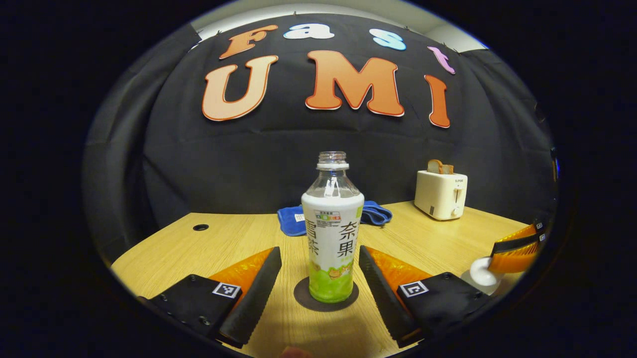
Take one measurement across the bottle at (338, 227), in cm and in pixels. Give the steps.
Physical size ≈ 4.5 cm
Edges: (306, 227), (358, 227)
Size in pixels = 358 - 306 = 52 px
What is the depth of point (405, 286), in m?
0.067
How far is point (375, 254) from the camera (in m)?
0.123
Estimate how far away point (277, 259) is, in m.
0.137
